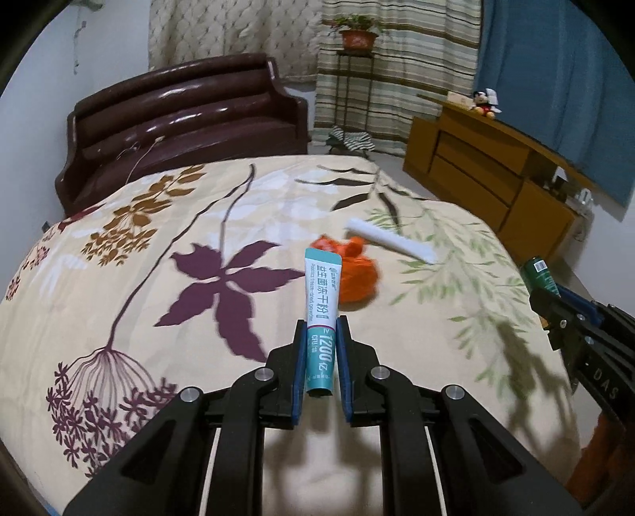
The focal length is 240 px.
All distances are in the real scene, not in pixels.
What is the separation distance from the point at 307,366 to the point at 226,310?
0.102m

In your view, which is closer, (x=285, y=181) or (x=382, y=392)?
(x=382, y=392)

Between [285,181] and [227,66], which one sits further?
[227,66]

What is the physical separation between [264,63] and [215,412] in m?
2.398

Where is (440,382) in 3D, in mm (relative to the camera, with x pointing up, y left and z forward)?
(-80, -83, 143)

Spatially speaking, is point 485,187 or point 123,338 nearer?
point 123,338

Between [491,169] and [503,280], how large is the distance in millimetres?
1236

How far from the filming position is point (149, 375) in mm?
128

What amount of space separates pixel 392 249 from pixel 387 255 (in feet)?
0.036

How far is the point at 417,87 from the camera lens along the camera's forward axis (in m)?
1.519

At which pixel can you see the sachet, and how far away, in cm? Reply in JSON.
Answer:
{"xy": [320, 318], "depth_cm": 11.4}

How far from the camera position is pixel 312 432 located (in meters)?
0.119

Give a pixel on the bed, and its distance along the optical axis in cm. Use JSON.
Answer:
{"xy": [119, 278], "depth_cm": 18.6}

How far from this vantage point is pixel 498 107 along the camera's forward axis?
3.245 ft

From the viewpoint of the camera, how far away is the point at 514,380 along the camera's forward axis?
13.4 centimetres

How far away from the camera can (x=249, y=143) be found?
1.446 metres

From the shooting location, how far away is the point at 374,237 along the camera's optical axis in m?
0.232

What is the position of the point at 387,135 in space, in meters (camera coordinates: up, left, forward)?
(1.192, -0.604, 1.929)

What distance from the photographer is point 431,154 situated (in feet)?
4.760
